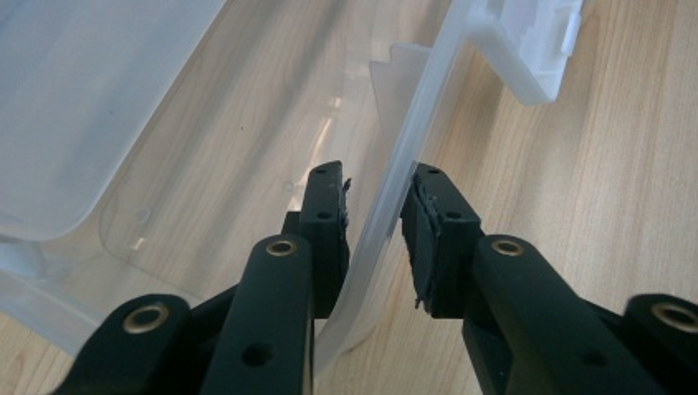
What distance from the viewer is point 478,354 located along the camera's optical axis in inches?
2.91

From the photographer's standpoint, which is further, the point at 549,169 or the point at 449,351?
the point at 549,169

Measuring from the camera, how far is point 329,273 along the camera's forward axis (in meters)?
0.09

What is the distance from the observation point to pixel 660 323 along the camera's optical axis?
59 millimetres

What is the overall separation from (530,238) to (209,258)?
16.2 cm

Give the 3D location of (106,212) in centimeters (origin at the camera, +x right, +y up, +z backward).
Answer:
(-14.5, -0.9, -21.3)

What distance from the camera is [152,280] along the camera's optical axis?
19.3 centimetres

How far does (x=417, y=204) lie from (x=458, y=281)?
0.88 inches

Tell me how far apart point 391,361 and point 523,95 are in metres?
0.12

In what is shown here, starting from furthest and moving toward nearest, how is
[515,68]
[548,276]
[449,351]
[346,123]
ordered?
1. [346,123]
2. [449,351]
3. [515,68]
4. [548,276]

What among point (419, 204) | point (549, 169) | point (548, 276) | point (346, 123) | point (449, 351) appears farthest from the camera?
point (346, 123)

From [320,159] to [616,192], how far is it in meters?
0.15

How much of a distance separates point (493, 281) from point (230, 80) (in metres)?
0.21

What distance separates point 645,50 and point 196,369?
25.2cm

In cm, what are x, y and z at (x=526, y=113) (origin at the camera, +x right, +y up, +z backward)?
(9.5, 4.5, -19.1)

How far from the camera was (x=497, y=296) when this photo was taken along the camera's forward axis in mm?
66

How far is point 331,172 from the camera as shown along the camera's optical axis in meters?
0.12

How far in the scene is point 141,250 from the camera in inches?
7.89

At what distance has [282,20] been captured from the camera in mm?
244

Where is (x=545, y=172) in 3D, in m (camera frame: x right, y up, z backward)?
(0.097, 0.012, -0.178)

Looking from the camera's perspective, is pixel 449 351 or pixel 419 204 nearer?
pixel 419 204

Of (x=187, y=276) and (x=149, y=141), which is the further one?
(x=149, y=141)

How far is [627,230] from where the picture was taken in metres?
0.16
